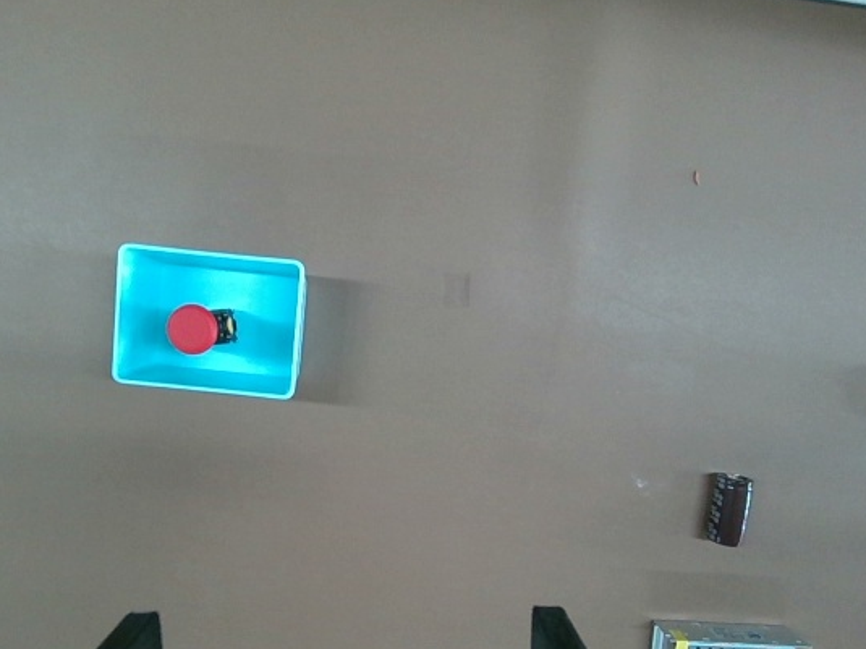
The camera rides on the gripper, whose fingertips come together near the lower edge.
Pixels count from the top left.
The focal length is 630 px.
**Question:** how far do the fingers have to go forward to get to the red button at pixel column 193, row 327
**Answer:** 0.327 m

